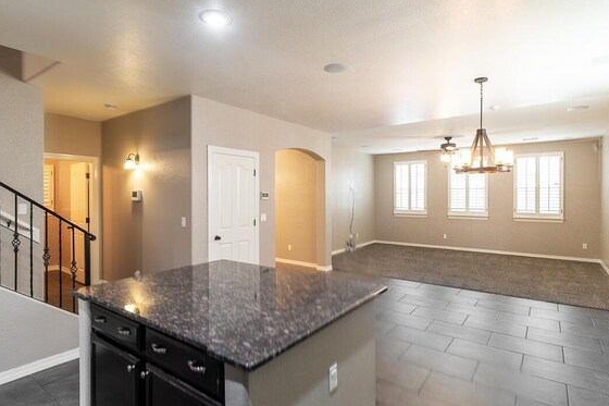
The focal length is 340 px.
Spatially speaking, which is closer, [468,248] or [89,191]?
[89,191]

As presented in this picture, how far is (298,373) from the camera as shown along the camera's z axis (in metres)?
1.46

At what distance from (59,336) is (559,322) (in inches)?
212

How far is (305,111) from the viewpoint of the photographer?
491 centimetres

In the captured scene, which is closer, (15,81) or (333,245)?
(15,81)

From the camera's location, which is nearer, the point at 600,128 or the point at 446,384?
the point at 446,384

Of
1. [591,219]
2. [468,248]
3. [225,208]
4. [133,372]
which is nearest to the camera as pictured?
[133,372]

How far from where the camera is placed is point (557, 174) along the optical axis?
792 cm

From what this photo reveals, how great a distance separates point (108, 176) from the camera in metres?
5.37

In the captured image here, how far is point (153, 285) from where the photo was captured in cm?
212

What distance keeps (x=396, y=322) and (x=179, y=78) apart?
12.0 ft

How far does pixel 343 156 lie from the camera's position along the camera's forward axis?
901cm

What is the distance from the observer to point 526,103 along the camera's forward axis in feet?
14.8

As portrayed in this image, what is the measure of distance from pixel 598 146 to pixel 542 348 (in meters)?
6.23

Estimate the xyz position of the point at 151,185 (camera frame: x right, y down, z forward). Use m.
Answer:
(-2.06, -0.23, 4.60)

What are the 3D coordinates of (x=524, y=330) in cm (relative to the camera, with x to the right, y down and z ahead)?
(249, 144, 386)

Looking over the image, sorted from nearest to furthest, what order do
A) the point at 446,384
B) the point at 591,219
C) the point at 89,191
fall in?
the point at 446,384, the point at 89,191, the point at 591,219

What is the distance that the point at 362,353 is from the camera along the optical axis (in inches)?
77.2

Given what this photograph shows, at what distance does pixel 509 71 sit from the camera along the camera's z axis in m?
3.35

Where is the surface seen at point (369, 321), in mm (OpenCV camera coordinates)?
(387, 710, 2040)

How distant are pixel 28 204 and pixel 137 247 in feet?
4.49

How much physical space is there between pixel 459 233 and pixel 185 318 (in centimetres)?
898

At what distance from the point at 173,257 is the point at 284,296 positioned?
9.40 ft
